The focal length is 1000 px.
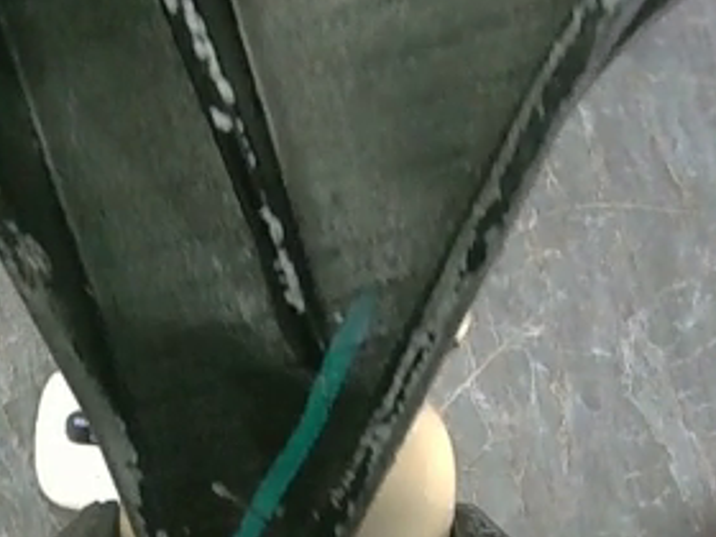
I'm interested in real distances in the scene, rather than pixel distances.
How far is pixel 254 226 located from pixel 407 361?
0.02 metres

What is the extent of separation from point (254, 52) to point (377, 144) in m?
0.01

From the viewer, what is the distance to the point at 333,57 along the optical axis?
88 mm

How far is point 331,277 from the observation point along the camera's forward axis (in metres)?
0.09

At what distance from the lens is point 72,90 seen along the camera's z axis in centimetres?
9.0

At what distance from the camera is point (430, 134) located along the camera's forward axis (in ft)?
0.29

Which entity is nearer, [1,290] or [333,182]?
[333,182]

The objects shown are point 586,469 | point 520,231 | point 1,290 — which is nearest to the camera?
point 1,290

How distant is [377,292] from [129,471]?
0.102ft

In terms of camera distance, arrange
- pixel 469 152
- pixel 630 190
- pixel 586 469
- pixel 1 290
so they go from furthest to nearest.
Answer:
pixel 630 190 → pixel 586 469 → pixel 1 290 → pixel 469 152

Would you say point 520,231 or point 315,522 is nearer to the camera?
point 315,522

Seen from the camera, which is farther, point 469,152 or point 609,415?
point 609,415

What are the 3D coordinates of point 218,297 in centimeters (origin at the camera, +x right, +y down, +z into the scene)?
(-1.3, 0.3, 9.1)

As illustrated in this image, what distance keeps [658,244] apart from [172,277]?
1.626ft

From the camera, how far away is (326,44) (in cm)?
8.8

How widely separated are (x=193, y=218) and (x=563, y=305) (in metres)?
0.43

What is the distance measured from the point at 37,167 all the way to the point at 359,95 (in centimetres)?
3.0

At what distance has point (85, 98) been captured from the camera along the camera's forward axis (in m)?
0.09

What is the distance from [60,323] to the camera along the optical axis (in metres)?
0.09

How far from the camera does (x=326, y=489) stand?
3.66 inches

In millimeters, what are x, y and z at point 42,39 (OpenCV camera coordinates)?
(-28, -20, 90)

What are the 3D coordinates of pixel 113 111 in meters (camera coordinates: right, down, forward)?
(-0.022, -0.014, 0.090)

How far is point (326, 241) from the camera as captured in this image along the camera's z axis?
0.09 meters
